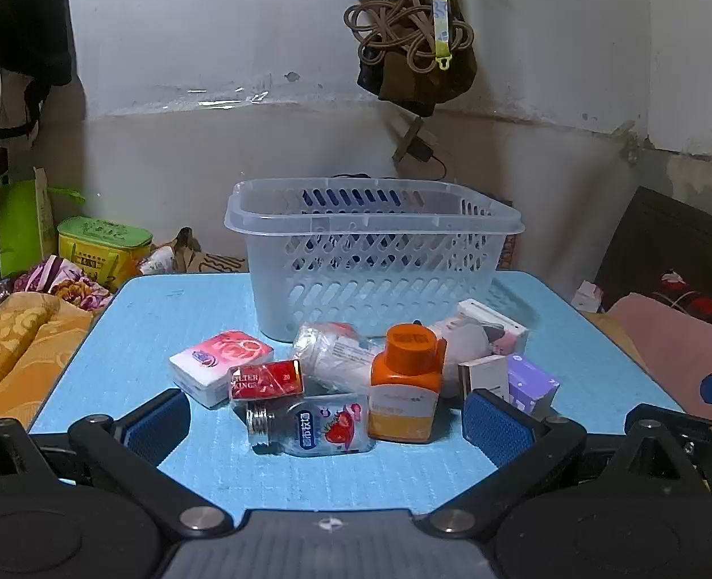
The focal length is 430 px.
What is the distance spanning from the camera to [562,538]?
5.0 centimetres

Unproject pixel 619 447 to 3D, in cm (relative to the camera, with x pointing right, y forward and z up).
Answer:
(6.2, 8.0, -3.6)

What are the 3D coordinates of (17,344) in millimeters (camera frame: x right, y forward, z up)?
(-688, 656, -110)

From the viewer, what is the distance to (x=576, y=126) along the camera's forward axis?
110.4 centimetres

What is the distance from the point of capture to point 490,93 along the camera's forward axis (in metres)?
1.05

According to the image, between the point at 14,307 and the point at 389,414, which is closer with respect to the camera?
the point at 389,414

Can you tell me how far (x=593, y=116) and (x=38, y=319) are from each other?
1.60 meters

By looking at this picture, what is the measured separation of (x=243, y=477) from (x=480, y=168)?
3.604 ft

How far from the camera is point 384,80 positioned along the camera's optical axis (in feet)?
2.76

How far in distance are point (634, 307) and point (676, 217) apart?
390 mm

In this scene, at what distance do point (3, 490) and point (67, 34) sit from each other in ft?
4.37

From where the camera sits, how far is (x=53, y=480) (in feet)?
0.18

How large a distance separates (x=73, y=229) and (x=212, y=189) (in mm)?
411

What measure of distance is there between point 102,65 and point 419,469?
123.0 cm

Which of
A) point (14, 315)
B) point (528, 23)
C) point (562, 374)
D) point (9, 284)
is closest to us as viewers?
point (562, 374)

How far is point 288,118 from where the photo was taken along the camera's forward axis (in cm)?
103.9

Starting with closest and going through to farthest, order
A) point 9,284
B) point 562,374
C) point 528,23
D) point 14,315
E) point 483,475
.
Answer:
point 483,475, point 562,374, point 14,315, point 9,284, point 528,23

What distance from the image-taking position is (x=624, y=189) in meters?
1.20

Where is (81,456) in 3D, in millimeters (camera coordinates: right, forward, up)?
(-61, 75, -38)

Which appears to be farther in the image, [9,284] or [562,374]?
[9,284]

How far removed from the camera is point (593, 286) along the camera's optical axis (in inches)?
48.12

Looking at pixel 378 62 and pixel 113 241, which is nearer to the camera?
pixel 378 62

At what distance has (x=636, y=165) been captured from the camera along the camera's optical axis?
3.818 feet
